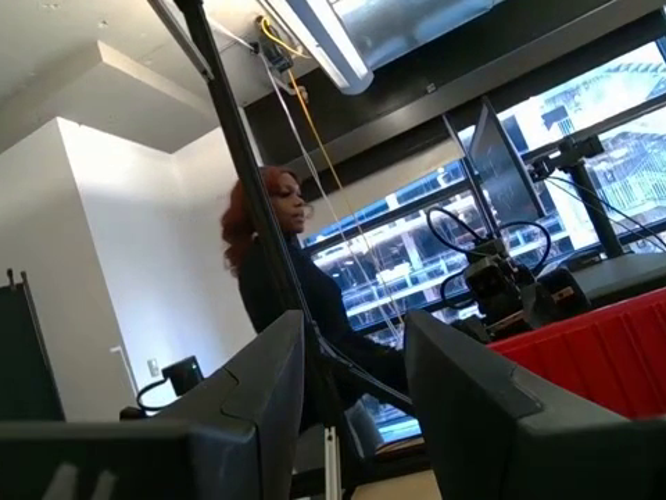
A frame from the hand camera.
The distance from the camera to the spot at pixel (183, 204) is 12.3 ft.
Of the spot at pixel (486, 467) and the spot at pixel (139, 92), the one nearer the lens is the spot at pixel (486, 467).
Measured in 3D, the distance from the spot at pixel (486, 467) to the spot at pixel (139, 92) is 11.0 ft.
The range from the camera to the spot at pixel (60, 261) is 9.1 ft.
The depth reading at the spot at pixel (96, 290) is 8.9 ft.
